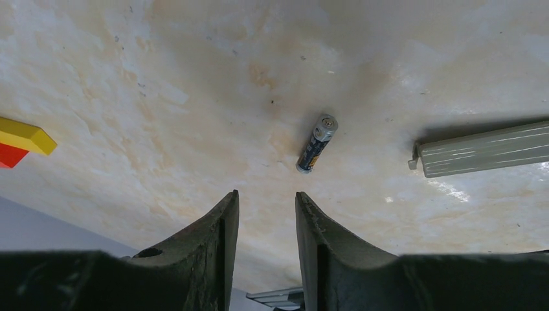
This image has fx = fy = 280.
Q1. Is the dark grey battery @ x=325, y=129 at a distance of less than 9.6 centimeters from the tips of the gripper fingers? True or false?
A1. true

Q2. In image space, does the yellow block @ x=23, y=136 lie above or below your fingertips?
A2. above

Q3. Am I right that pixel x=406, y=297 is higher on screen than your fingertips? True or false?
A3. false

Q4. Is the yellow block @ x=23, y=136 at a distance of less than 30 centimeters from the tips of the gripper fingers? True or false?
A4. true

